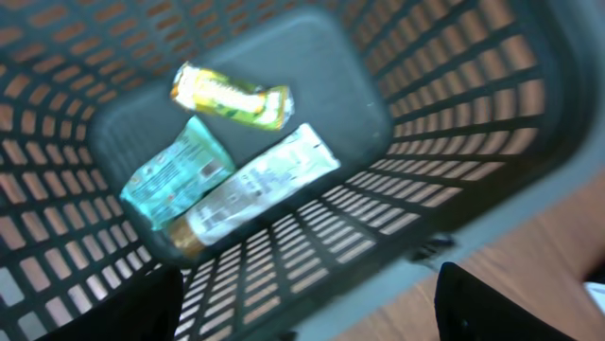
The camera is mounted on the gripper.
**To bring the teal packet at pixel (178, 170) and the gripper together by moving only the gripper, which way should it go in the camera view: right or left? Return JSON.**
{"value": "left"}

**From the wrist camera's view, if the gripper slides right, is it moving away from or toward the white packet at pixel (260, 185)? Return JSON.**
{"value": "away from"}

